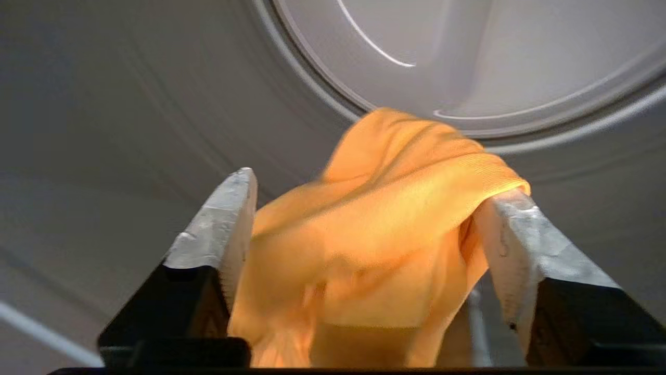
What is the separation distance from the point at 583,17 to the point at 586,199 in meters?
0.256

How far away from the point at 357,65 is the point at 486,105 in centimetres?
21.4

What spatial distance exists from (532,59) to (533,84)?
1.46 inches

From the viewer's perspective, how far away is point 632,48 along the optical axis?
0.454 meters

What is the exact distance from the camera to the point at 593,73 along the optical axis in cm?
47.8

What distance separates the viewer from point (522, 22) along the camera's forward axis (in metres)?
0.470

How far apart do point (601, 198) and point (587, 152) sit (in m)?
0.071

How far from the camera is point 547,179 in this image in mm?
529

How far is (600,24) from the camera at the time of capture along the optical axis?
17.68 inches

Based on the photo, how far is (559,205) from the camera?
51.4 centimetres

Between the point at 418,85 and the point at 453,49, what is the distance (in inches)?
2.85

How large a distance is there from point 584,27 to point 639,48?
0.077 metres

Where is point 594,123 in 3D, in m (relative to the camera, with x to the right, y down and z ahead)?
(0.384, -0.093, 0.496)

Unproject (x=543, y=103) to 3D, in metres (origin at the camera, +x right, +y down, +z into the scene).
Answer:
(0.317, -0.125, 0.511)

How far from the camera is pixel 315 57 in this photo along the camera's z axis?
51.7 cm

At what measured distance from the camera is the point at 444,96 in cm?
54.4

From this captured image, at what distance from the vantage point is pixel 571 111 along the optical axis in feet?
1.659

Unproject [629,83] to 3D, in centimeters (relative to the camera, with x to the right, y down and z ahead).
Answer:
(41.2, -14.3, 46.9)
